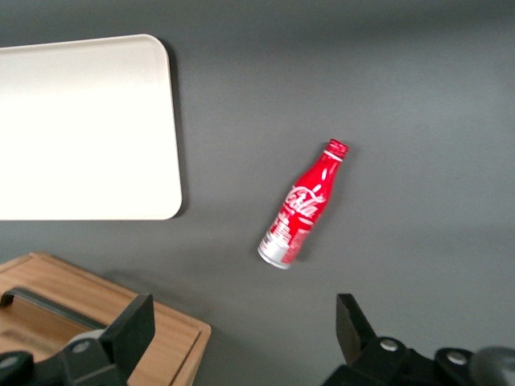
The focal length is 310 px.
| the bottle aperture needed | 4.9 cm |
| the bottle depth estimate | 39.6 cm |
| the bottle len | 18.8 cm |
